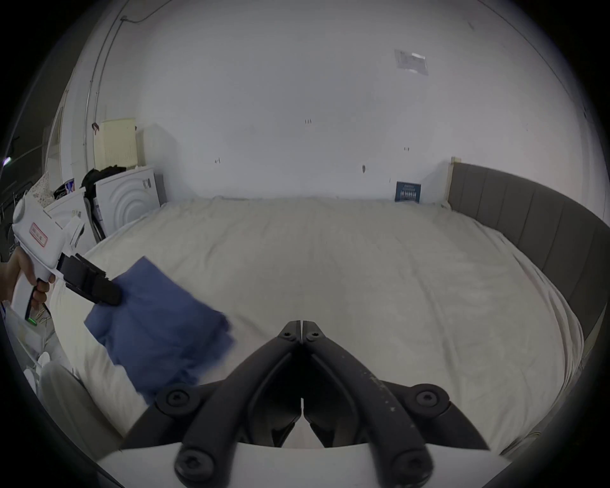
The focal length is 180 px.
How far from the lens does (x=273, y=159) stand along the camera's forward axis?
3.415ft

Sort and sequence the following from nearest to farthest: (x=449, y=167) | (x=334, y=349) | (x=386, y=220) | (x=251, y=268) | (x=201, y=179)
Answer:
(x=334, y=349), (x=251, y=268), (x=386, y=220), (x=449, y=167), (x=201, y=179)

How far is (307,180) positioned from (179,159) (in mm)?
1035

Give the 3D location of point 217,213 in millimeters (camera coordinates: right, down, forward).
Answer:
(-412, -149, 780)

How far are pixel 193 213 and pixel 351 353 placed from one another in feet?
2.943

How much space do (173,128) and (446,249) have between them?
1811mm

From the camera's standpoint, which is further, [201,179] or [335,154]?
[201,179]

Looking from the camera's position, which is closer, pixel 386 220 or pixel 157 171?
pixel 386 220

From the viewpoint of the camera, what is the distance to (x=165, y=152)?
107.3 centimetres

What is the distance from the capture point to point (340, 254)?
44.0 centimetres

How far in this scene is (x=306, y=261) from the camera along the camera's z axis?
416 mm

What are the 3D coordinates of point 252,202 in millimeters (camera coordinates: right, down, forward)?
(-283, -224, 929)

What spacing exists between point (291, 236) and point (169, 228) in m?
0.547

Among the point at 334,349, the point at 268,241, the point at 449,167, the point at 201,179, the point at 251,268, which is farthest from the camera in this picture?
the point at 201,179

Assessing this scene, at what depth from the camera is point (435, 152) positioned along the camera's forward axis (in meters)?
0.855

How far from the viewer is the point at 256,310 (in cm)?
29.0

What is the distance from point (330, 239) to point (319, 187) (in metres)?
0.663

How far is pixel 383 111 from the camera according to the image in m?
0.811

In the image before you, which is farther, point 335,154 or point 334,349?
point 335,154

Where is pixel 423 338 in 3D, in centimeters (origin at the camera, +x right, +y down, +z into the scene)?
(18.8, 15.0, 22.1)

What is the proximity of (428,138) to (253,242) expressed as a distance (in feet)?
3.850

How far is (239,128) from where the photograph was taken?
0.964 m

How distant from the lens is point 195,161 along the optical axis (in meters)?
1.091
